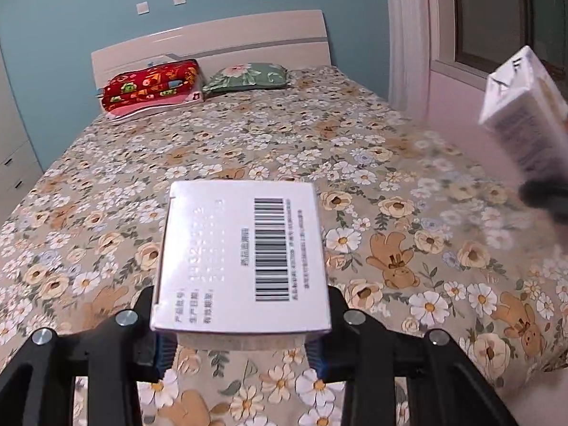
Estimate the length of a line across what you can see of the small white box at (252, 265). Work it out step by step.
Actual size: about 4.1 cm
Opposite edges: (160, 264), (324, 266)
Apparent size = sqrt((324 - 160)^2 + (266 - 264)^2) = 164 px
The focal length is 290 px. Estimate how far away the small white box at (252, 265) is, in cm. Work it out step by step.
Distance = focal length * actual size / apparent size = 290 * 4.1 / 164 = 7.2 cm
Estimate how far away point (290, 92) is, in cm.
162.9
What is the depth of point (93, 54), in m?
1.85
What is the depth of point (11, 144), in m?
1.89
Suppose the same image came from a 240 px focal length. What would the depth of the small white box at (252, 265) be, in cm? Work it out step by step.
Distance = focal length * actual size / apparent size = 240 * 4.1 / 164 = 6.0 cm
